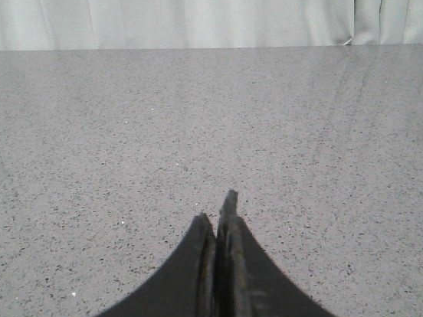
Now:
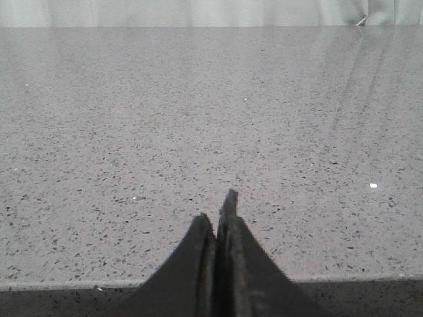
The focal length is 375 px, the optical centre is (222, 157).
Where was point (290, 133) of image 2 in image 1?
[273, 191]
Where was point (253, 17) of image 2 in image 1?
[246, 38]
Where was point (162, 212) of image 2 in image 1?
hidden
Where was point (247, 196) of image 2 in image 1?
hidden
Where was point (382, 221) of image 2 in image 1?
[339, 288]
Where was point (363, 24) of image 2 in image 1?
[350, 44]
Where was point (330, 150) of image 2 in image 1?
[305, 210]
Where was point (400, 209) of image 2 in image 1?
[354, 275]
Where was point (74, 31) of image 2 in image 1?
[77, 55]
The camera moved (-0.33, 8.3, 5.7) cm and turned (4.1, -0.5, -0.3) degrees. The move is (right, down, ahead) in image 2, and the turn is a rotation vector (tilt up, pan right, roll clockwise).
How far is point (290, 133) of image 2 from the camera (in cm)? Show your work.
Same point in image 1: (273, 191)
Lens distortion: small
Corrected for the turn = (273, 191) rotated by (-4.1, 0.5, 0.3) degrees = (277, 219)
Parallax in y = 219 − 133 = 86 px
Pixels from centre = 219 − 157 = 62 px
Depth = (focal length × move down − pixels from centre × move ahead) ÷ parallax = (375 × 8.3 − 62 × 5.7) ÷ 86 = (3112.5 − 353.4) ÷ 86 = 2759.1 ÷ 86 = 32.1 cm
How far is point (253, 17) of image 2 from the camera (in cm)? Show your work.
Same point in image 1: (246, 38)
Lens distortion: small
Corrected for the turn = (246, 38) rotated by (-4.1, 0.5, 0.3) degrees = (249, 67)
Parallax in y = 67 − 17 = 50 px
Pixels from centre = 67 − 157 = -90 px
Depth = (focal length × move down − pixels from centre × move ahead) ÷ parallax = (375 × 8.3 − (-90) × 5.7) ÷ 50 = (3112.5 − (-513)) ÷ 50 = 3625.5 ÷ 50 = 72.5 cm
